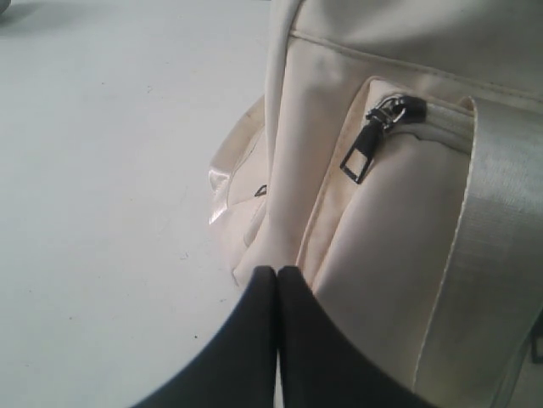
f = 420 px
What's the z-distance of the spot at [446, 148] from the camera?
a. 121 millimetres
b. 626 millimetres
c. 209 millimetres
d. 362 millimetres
a. 121 millimetres
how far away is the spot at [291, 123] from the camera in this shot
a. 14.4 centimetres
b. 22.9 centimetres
a. 14.4 centimetres
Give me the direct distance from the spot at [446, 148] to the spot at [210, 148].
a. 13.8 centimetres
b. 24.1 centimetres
b. 24.1 centimetres
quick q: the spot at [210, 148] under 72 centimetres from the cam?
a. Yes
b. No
a. Yes
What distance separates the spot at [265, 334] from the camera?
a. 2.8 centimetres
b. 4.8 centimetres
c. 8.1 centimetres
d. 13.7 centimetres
c. 8.1 centimetres
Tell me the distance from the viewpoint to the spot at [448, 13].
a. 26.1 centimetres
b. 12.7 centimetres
b. 12.7 centimetres
